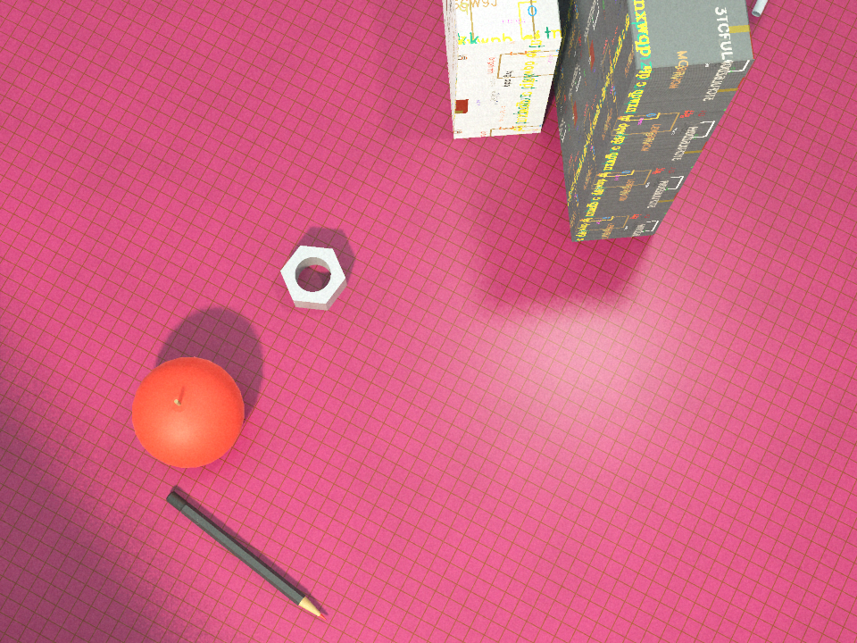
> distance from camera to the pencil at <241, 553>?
88.9 cm
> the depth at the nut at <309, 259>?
92.5 cm
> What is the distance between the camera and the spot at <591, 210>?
87.3 cm
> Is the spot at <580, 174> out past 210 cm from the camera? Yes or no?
no
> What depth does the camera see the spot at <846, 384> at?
92.2 cm
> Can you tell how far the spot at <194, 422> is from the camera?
85.1 cm
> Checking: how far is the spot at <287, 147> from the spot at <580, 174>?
21.8 cm
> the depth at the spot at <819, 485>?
90.7 cm
